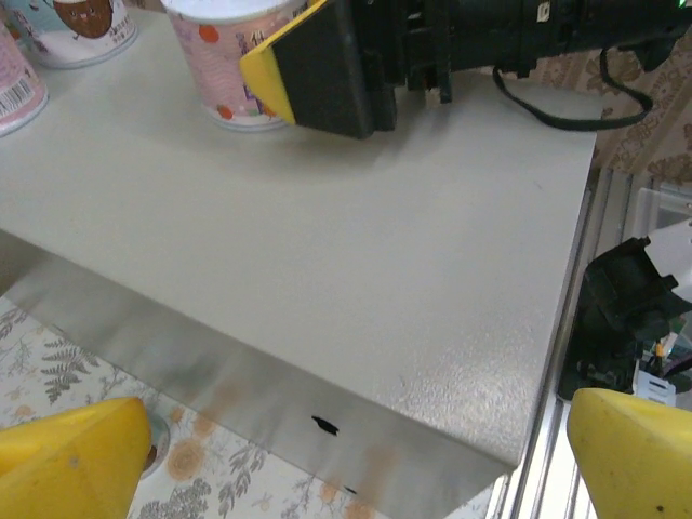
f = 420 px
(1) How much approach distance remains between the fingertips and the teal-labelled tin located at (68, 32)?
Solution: Around 24.1 cm.
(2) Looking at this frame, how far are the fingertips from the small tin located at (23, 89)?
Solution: Around 28.4 cm.
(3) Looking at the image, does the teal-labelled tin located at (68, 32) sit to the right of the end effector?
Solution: No.
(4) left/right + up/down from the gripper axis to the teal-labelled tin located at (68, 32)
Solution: 18.7 cm to the left, then 8.6 cm up.
